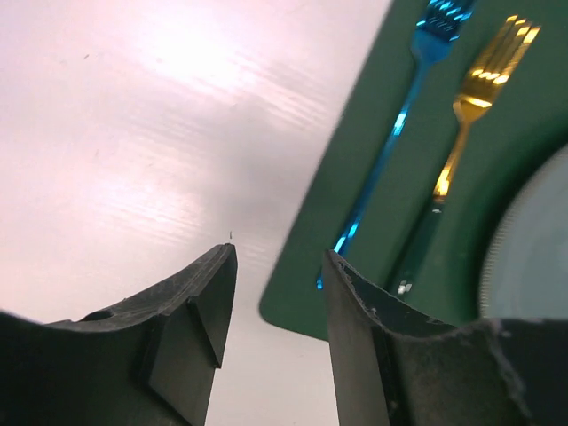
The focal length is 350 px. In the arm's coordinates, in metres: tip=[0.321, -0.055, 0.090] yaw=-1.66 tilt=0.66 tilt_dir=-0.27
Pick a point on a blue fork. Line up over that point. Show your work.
Blue fork: at (438, 26)
Spot straight below the gripper: (265, 212)
Gap right in the picture ~ 0.101 m
Gap up in the picture ~ 0.110 m
Picture right, in the arm's axes = (cos(yaw), sin(yaw)) = (cos(-1.66), sin(-1.66)) = (-0.089, -0.996)
Picture up, in the arm's axes = (-sin(yaw), cos(yaw)) = (0.996, -0.089)
Move = gap right * picture right + gap up * picture up = 0.101 * (-0.089, -0.996) + 0.110 * (0.996, -0.089) = (0.101, -0.110) m
New position = tip + move = (0.321, -0.055) + (0.101, -0.110) = (0.422, -0.165) m
Length of the move = sqrt(0.101**2 + (-0.110)**2) = 0.149 m
Lined up before the move (within 0.02 m)? 0.149 >= 0.02, so no
